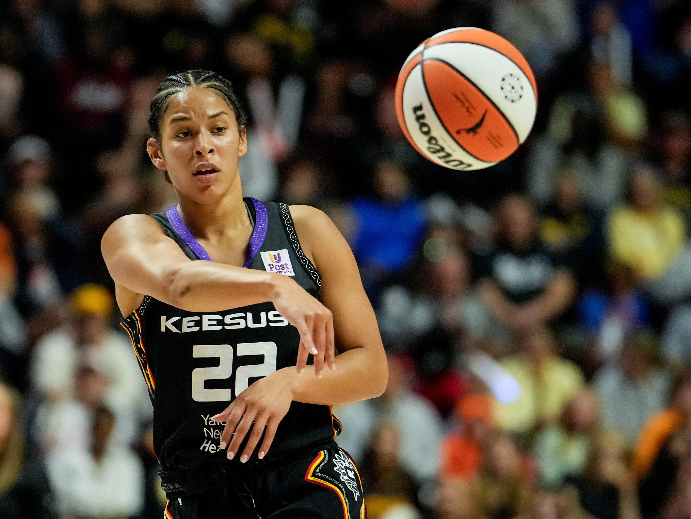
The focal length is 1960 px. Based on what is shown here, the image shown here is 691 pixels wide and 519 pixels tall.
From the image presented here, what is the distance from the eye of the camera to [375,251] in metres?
20.5

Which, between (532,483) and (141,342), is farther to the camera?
(532,483)

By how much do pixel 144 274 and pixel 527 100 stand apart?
3515 mm

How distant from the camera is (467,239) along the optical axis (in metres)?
20.6

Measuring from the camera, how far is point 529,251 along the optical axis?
20473 millimetres

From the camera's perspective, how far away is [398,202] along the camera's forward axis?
67.6 feet

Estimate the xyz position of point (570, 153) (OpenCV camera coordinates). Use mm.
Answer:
(2636, -1237, 22927)

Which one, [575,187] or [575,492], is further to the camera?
[575,187]

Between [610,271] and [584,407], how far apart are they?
341 cm

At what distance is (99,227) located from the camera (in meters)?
18.8

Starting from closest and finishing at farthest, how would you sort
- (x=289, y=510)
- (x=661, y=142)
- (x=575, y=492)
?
1. (x=289, y=510)
2. (x=575, y=492)
3. (x=661, y=142)

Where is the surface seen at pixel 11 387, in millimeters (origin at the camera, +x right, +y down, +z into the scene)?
(-2851, 1093, 16697)

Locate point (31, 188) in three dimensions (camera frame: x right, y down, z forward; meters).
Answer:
(-3.04, -0.68, 18.88)

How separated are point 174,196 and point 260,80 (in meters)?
3.69

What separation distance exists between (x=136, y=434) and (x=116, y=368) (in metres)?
1.03

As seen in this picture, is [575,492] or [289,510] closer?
[289,510]

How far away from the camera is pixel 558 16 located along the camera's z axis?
24599 mm

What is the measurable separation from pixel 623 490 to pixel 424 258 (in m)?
3.88

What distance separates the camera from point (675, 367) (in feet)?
62.6

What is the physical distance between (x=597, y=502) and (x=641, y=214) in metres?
6.01

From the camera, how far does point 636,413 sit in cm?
1908

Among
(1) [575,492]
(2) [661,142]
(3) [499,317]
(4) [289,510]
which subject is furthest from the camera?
(2) [661,142]

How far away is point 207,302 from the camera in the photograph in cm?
629
